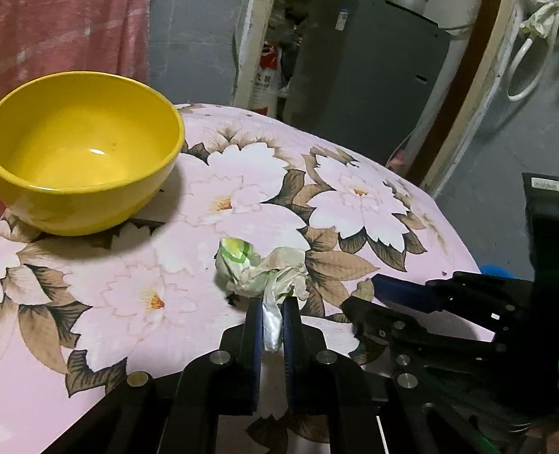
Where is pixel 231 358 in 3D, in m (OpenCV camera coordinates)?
(-0.015, 0.041, 0.075)

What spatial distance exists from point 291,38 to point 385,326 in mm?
1547

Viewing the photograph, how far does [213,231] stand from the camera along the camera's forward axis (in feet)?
0.58

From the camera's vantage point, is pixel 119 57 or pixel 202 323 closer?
pixel 202 323

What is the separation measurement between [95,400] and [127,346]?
0.111 feet

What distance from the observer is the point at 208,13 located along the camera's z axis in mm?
403

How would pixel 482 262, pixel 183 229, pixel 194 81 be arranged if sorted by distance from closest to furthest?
pixel 183 229, pixel 194 81, pixel 482 262

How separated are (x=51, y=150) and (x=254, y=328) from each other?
0.20 m

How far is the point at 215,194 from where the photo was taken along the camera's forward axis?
194 millimetres

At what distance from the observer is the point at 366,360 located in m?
0.15

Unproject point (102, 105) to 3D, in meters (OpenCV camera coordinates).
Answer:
(-0.143, -0.102, 0.165)

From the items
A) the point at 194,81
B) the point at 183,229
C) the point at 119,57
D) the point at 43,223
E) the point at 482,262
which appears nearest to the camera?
the point at 43,223

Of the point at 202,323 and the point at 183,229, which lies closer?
the point at 202,323

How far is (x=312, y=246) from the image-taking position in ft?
0.63

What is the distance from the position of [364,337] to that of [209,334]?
0.10 metres

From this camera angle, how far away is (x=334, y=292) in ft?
0.58

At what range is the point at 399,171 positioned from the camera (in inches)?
44.50

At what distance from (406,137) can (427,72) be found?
33.3cm

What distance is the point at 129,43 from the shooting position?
0.28m

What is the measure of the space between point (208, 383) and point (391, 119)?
4.005 feet

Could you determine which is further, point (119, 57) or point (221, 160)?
point (119, 57)

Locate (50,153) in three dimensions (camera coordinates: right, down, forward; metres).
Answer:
(-0.174, -0.059, 0.141)

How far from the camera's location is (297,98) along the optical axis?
1238 mm
